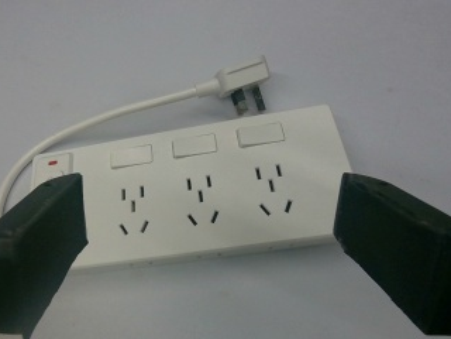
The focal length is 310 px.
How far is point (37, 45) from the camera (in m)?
0.312
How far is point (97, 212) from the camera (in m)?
0.201
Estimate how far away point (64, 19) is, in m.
0.321
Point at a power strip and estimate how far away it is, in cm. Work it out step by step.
Location: (221, 188)
Edge pixels: (184, 129), (203, 258)
Apparent span = √((203 - 184)² + (258 - 129)²) = 130 px
Physical span ≈ 8.6 cm
Depth = focal length × physical span / apparent span = 310 × 8.6 / 130 = 20.5 cm
